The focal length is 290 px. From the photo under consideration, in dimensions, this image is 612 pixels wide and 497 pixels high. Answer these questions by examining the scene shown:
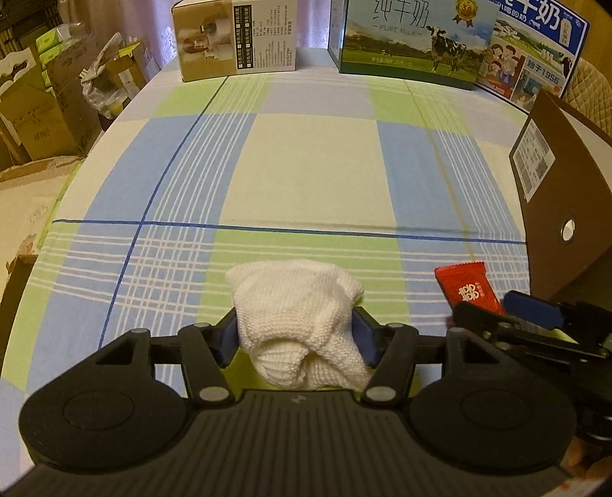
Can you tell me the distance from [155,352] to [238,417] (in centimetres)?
5.3

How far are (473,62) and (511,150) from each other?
0.197m

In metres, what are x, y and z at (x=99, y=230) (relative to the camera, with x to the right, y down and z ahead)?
(-0.183, -0.012, 0.216)

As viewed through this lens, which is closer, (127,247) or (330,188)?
(127,247)

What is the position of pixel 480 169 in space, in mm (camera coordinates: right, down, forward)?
(215, -87, 280)

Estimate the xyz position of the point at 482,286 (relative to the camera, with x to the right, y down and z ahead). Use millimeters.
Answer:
(131, 31, 172)

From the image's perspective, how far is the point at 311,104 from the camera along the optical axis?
0.332 meters

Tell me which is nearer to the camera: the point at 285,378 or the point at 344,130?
the point at 285,378

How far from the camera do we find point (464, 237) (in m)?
0.223

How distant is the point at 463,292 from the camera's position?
0.575 feet

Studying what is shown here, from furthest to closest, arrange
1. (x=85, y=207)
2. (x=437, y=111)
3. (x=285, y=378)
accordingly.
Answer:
1. (x=437, y=111)
2. (x=85, y=207)
3. (x=285, y=378)

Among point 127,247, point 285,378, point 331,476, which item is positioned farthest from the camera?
point 127,247

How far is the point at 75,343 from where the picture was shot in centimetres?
15.7

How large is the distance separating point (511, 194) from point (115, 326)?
16.00 inches

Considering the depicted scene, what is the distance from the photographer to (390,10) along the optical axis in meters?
0.301

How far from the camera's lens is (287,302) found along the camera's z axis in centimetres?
13.2

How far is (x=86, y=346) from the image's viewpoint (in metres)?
0.158

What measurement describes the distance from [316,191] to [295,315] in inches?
5.62

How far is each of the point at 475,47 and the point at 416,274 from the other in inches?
17.68

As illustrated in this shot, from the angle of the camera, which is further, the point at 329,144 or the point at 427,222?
the point at 329,144

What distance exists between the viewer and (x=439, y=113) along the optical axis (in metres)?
0.345

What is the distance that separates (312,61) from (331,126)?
21.9 cm

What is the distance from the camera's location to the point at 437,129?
32.0 cm
